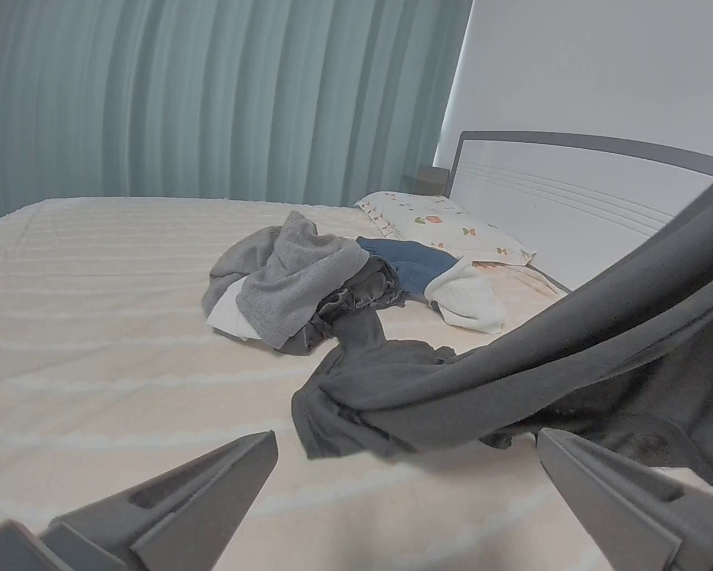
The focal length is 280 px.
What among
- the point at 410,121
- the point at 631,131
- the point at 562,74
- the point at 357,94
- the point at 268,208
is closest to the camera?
the point at 631,131

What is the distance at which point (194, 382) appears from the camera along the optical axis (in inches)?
11.48

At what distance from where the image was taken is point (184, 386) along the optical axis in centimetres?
28.2

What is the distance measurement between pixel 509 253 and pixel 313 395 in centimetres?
76.5

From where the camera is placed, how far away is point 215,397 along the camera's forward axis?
0.279 meters

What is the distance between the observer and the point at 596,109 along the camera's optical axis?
54.2cm

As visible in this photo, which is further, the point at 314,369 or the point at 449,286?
the point at 449,286

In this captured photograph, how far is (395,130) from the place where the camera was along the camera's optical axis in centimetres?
150.2

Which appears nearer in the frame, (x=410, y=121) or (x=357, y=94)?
(x=357, y=94)

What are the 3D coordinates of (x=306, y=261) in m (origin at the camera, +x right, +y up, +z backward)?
(-0.067, 0.032, -0.381)

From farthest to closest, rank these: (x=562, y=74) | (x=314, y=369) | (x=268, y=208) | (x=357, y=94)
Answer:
(x=357, y=94) → (x=268, y=208) → (x=562, y=74) → (x=314, y=369)

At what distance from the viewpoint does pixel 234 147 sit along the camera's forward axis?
135.6 centimetres

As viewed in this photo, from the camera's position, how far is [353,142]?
147.5 cm

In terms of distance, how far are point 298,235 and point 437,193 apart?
118.6 cm

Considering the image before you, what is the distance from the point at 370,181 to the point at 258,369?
148.0 centimetres

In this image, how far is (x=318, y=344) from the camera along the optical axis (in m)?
0.385

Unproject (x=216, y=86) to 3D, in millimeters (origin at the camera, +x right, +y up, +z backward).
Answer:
(-724, 976, -1203)

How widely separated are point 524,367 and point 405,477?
0.171m

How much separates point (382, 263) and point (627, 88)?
79.2 cm

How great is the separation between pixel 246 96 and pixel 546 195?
1.416 m

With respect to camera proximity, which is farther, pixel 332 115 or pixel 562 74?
pixel 332 115

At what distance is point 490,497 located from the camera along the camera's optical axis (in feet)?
0.647

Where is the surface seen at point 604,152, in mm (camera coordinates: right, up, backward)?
(622, 358, -527)
